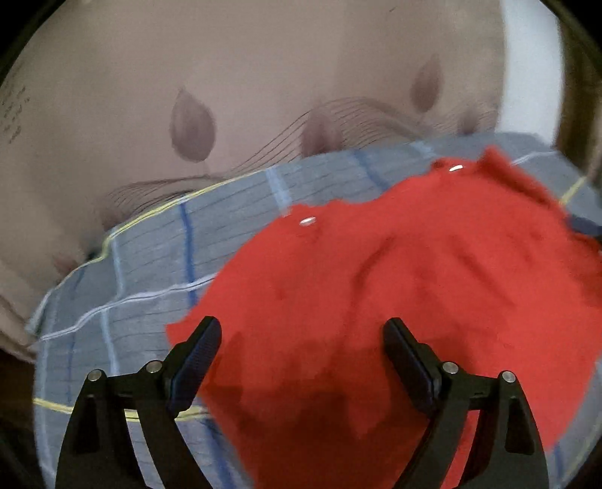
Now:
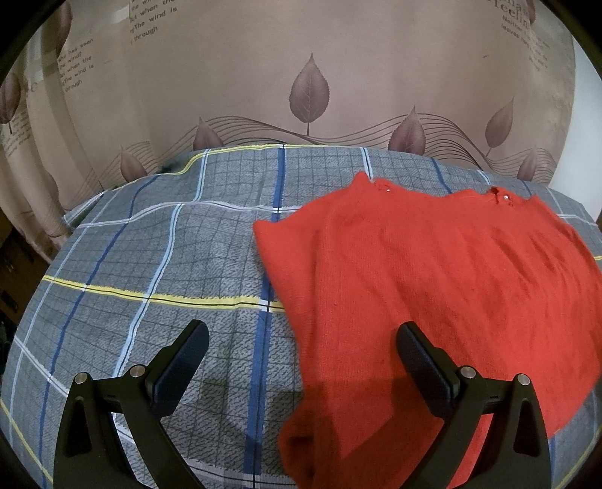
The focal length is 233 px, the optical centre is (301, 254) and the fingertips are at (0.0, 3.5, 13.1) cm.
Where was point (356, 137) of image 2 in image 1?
[261, 155]
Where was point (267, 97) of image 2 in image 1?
[149, 152]
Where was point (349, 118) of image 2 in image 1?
[248, 137]
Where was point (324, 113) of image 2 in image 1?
[217, 143]
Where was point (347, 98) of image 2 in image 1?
[238, 117]
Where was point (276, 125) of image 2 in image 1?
[170, 177]
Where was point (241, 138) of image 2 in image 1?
[141, 204]
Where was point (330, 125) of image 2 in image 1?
[229, 153]
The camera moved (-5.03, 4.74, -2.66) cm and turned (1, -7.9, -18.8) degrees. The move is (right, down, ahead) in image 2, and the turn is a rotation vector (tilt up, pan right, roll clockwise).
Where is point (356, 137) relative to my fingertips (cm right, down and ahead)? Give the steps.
Match in image 1: (261, 155)
Lens distortion: too large to triangulate
Depth ~ 28.6 cm
Right of the camera ~ 7.6 cm
Down from the camera ~ -16.2 cm
From the fingertips = (right, down, depth) - fingertips = (7.6, -16.2, 28.6) - (0.0, 3.5, 13.1) = (7.6, -19.7, 15.5) cm
Between the fingers? no
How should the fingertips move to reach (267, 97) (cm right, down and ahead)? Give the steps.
Match in image 1: (149, 152)
Lens distortion: too large to triangulate
Depth ~ 24.7 cm
Right of the camera ~ -4.4 cm
Down from the camera ~ -20.1 cm
From the fingertips = (right, down, depth) - fingertips = (-4.4, -20.1, 24.7) - (0.0, 3.5, 13.1) = (-4.4, -23.6, 11.6) cm
Between the fingers? no
